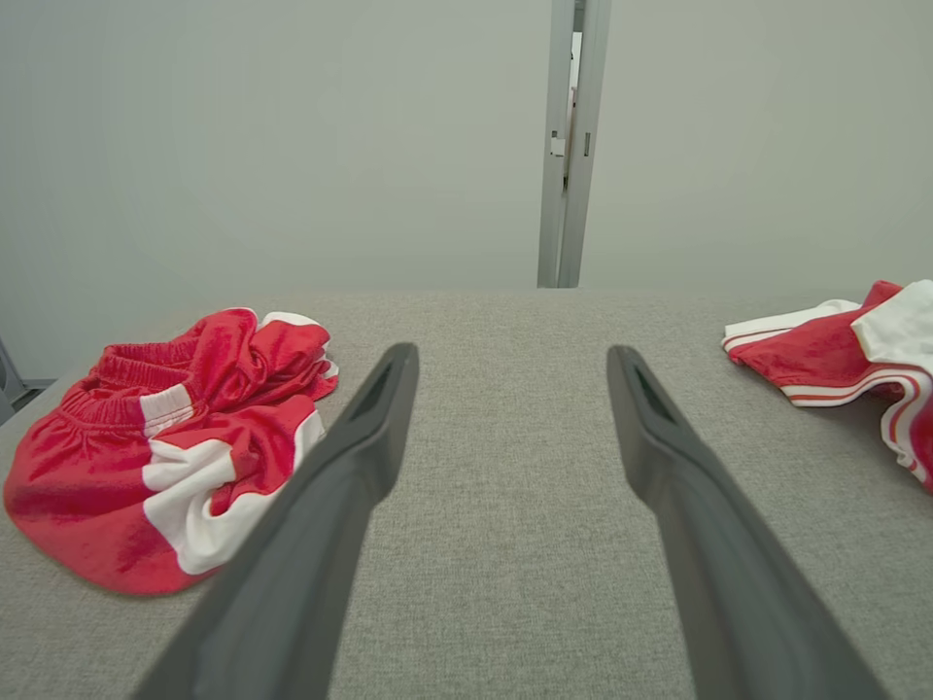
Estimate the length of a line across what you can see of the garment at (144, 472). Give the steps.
True size: about 17.5 cm
Opposite edges: (72, 570), (260, 319)
Size in the image = sqrt((260 - 72)^2 + (570 - 319)^2) = 314 px
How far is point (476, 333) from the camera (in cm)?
41.5
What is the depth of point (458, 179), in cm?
75.3
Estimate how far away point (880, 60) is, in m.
0.712
